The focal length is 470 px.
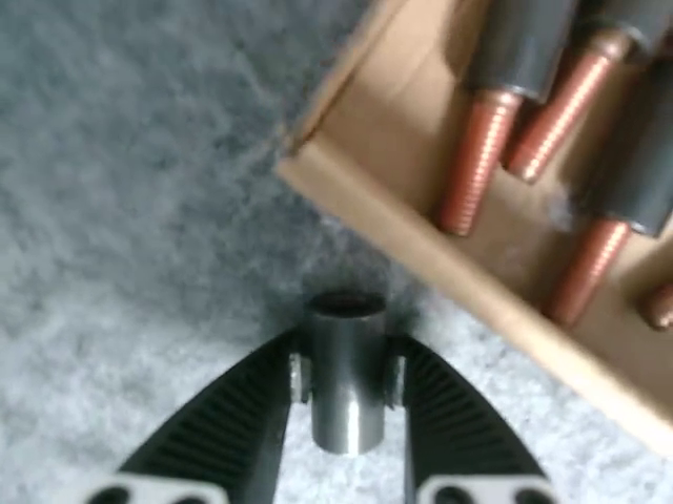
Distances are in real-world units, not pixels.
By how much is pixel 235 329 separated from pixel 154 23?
2.54 inches

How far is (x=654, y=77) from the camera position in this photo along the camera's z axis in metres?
0.091

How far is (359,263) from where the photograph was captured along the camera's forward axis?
0.345 feet

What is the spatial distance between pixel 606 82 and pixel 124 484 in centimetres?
11.2

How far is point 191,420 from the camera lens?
87 millimetres

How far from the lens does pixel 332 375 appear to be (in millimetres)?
100

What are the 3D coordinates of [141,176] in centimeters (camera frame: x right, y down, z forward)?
(-4.3, -1.6, 9.8)

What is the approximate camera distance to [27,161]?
3.78 inches

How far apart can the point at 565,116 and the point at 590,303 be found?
0.148ft

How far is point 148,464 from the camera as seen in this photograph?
0.077 meters

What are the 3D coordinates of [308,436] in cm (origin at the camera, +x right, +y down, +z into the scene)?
(-1.0, 4.6, 11.8)

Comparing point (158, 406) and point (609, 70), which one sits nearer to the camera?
point (609, 70)

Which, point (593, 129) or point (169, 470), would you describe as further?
point (593, 129)

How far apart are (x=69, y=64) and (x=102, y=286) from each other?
45 millimetres

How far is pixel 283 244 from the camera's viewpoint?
0.103 meters

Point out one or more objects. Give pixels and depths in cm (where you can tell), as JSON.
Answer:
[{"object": "short dark grey metal sleeve", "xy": [347, 413], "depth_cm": 10.1}, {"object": "brown cardboard box", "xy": [421, 251]}]

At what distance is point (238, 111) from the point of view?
3.74 inches
